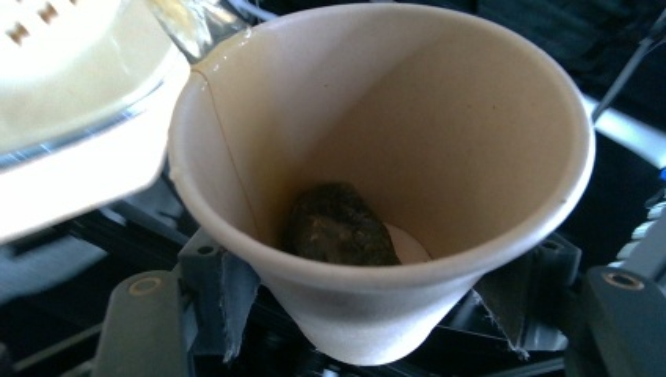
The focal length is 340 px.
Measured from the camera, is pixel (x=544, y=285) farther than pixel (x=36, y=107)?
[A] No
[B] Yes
[A] No
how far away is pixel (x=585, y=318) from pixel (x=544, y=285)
0.8 cm
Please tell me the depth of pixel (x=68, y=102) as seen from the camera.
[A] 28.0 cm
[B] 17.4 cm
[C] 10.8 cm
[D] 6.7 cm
[C] 10.8 cm
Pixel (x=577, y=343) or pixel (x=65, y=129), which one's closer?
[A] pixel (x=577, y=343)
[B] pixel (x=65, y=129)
[A] pixel (x=577, y=343)
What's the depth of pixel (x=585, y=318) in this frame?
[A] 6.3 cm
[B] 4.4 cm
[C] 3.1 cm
[A] 6.3 cm
